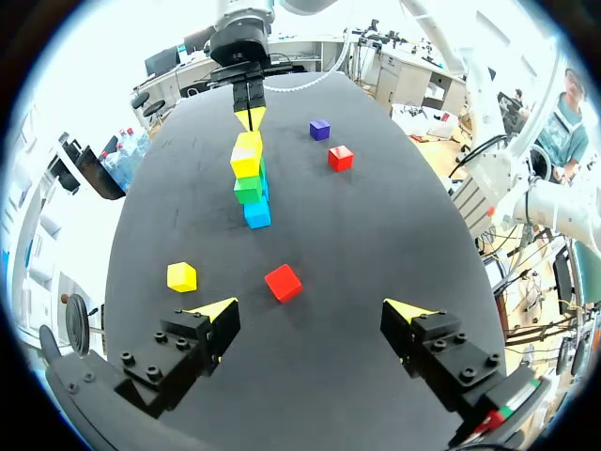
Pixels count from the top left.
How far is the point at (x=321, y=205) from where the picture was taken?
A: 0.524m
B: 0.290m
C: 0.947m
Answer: B: 0.290m
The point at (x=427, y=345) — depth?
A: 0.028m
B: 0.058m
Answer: B: 0.058m
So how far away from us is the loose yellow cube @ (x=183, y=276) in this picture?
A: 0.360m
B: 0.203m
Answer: B: 0.203m
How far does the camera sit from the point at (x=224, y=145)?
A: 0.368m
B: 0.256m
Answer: A: 0.368m
